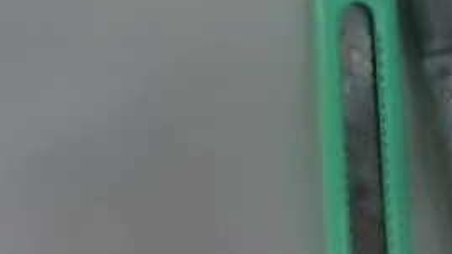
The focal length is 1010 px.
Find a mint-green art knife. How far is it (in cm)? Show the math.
Location: (360, 61)
Opposite edges: (323, 178), (407, 174)
Size in pixels = √((407 − 323)² + (178 − 174)²) = 84 px
True size ≈ 1.5 cm
Distance = focal length × true size / size in pixels = 1010 × 1.5 / 84 = 18.0 cm
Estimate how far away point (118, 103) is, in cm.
19.4
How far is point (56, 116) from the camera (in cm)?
19.5
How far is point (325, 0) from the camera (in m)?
0.190
